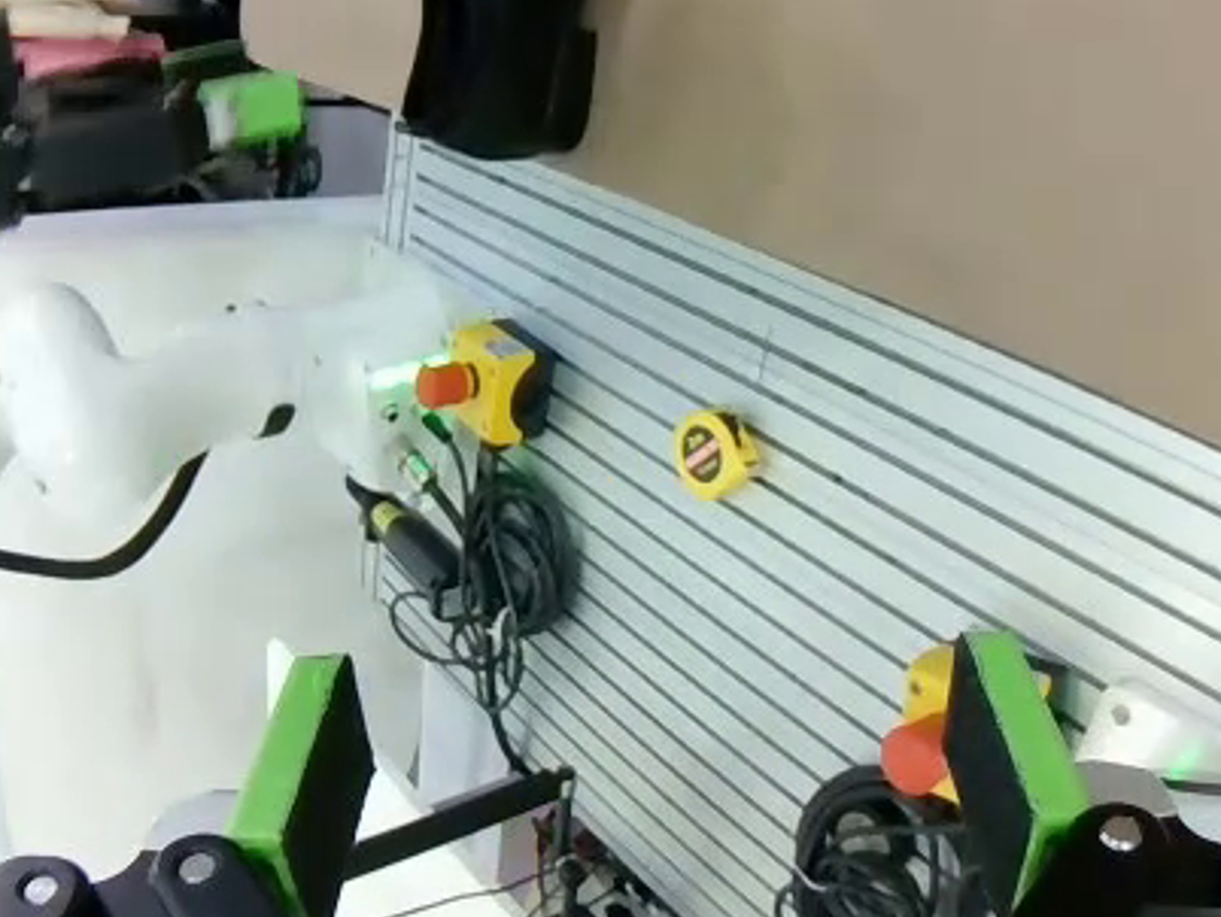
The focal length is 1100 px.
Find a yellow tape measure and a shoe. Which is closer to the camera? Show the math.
Yellow tape measure: at (715, 453), depth ≈ 73.8 cm
Shoe: at (505, 56), depth ≈ 54.7 cm
Depths: 54.7 < 73.8
Closer to the camera: shoe
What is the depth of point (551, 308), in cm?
89.2
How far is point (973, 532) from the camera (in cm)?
60.6
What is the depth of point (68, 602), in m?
1.691
